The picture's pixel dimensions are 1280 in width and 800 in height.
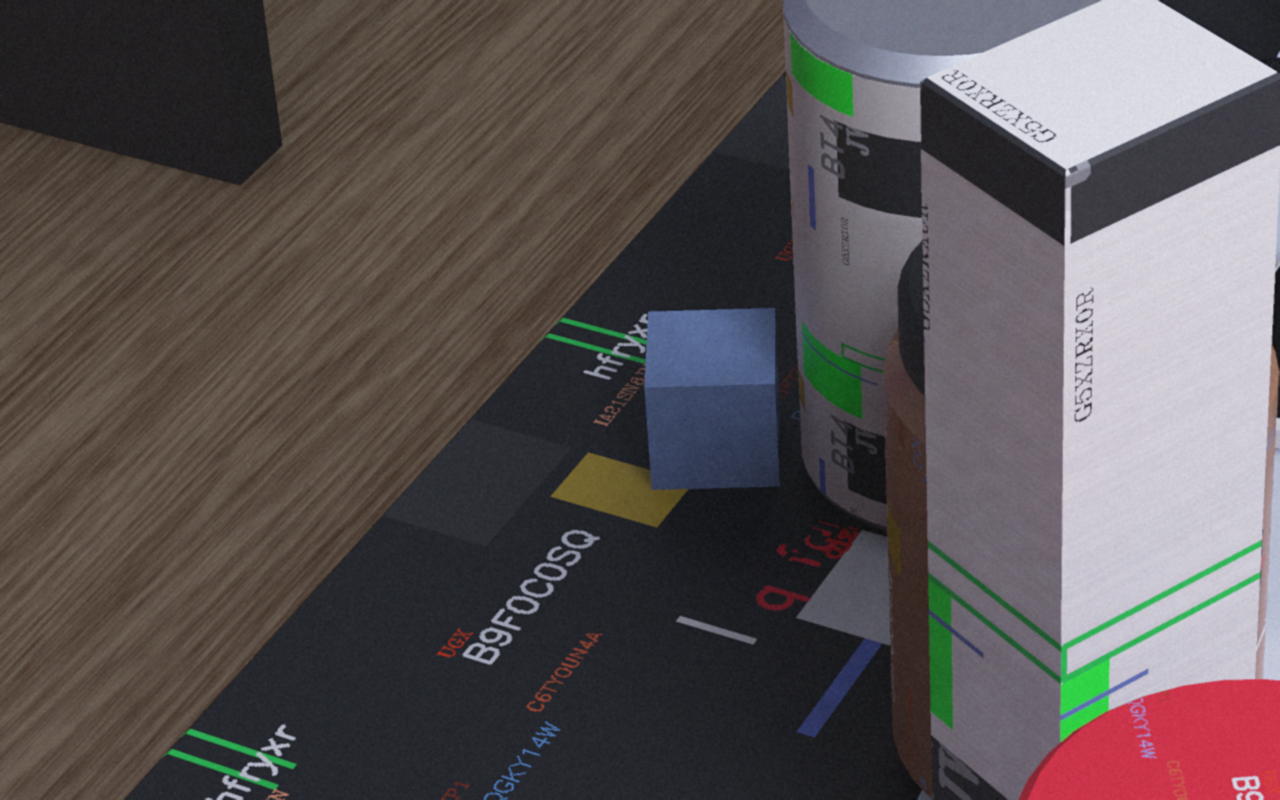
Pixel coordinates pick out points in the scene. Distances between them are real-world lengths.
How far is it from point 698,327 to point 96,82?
170.2 centimetres

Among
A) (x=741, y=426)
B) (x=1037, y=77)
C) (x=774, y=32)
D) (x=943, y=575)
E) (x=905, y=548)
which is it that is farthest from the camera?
(x=774, y=32)

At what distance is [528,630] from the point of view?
2.676ft

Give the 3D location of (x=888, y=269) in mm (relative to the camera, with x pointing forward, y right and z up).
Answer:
(786, 50, 26)

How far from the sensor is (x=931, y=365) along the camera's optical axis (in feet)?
2.08

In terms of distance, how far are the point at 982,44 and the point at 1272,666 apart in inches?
5.61

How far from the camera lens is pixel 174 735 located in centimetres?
207.3

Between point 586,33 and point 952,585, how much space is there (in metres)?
1.99

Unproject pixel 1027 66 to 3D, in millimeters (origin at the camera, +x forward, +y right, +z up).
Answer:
(603, 60, 52)

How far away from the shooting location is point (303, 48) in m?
2.63

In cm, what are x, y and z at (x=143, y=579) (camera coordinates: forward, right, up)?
(218.1, -27.9, -10.1)

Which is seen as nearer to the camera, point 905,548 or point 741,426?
point 905,548

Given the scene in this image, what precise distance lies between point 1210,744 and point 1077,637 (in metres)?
0.05

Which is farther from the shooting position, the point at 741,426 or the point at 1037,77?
the point at 741,426

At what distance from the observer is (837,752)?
0.78m

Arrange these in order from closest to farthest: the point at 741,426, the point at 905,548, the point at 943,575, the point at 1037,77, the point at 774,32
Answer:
the point at 1037,77 < the point at 943,575 < the point at 905,548 < the point at 741,426 < the point at 774,32

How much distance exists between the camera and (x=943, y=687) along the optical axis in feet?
2.21

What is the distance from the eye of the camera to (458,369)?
2.32 metres

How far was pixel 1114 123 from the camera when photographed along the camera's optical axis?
0.59 m

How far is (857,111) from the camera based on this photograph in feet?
2.52

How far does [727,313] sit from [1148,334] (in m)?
0.25

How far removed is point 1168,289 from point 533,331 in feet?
5.74

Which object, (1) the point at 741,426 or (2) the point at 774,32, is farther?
(2) the point at 774,32
